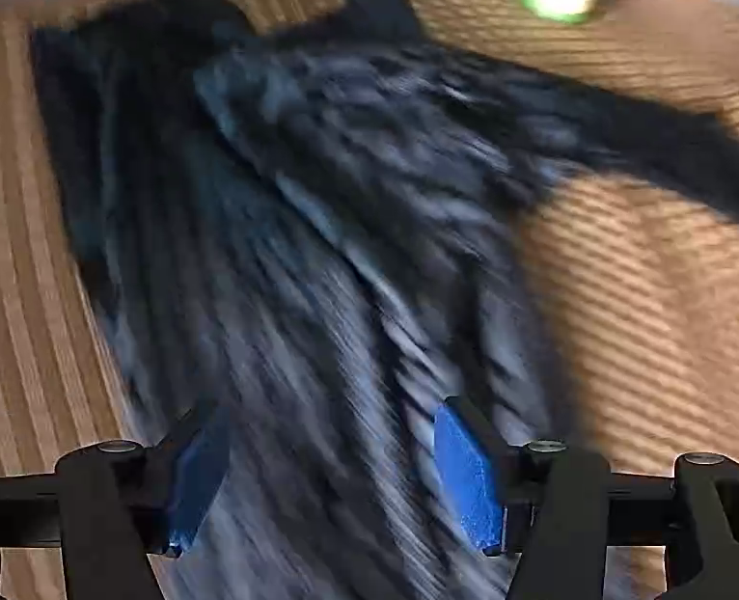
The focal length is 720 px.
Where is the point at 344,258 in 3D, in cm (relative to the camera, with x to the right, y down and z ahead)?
(-1.2, -2.0, 35.1)

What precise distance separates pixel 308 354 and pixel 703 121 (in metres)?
0.417

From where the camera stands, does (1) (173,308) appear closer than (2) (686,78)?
Yes

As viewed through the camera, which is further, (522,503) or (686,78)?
(686,78)

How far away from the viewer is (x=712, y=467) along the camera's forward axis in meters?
0.089

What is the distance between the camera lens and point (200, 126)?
0.363 m

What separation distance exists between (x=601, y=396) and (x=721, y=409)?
101 mm

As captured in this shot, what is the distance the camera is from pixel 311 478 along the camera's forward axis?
312 millimetres

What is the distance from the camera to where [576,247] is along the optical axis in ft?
1.446

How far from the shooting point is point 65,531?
0.074 metres

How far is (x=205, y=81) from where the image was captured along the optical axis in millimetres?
373

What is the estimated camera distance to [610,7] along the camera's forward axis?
60.2cm

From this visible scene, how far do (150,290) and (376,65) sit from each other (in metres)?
0.194

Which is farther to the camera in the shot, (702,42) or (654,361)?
(702,42)

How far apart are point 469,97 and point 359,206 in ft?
0.404

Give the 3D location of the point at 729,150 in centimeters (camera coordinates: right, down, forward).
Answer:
(30.6, -12.0, 54.2)

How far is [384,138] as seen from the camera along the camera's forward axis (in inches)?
15.47
